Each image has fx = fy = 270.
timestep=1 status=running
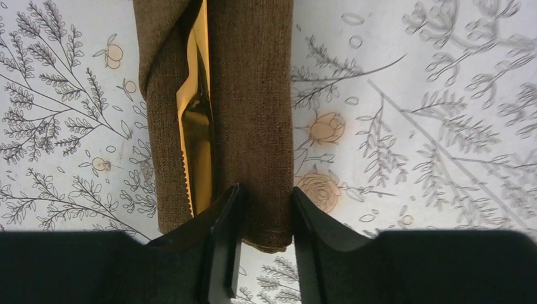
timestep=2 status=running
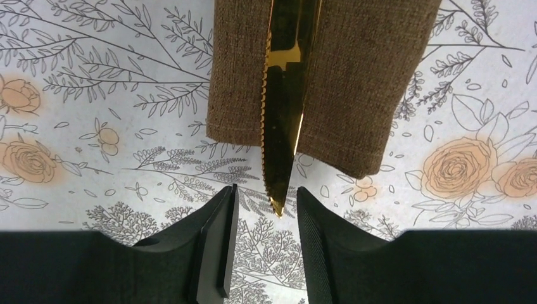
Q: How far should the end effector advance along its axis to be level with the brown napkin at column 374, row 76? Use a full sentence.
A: The along-axis distance from the fingertips to the brown napkin at column 374, row 76 works out to 0.5cm.
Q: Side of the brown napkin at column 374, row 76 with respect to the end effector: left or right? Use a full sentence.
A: In this image, the brown napkin at column 374, row 76 sits on the gripper's right.
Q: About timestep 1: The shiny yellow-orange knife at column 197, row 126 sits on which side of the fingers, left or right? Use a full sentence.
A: Compared with the jaws, the shiny yellow-orange knife at column 197, row 126 is off to the left.
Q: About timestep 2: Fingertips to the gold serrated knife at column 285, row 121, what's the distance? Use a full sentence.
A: The gold serrated knife at column 285, row 121 lies roughly 4.7cm from the fingertips.
